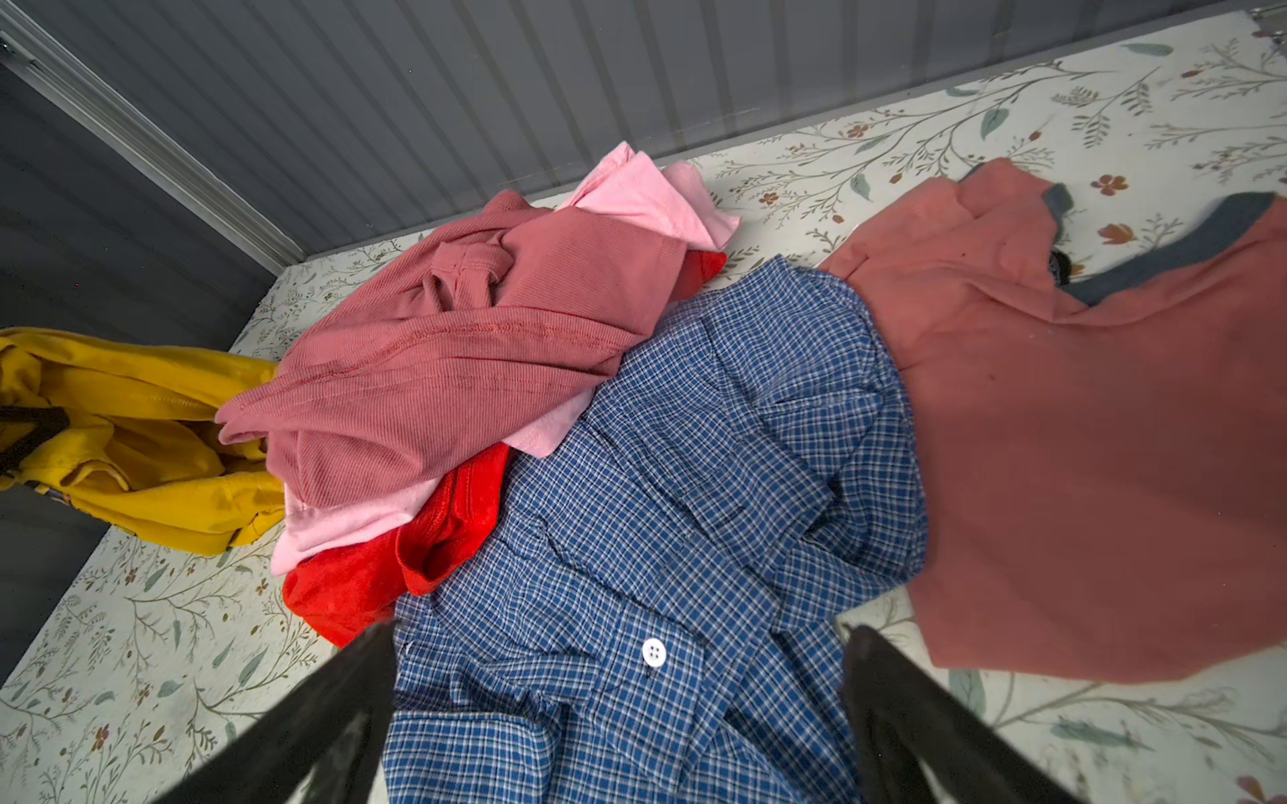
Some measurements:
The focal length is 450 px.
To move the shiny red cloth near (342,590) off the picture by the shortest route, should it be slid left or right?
left
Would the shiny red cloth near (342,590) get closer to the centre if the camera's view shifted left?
yes
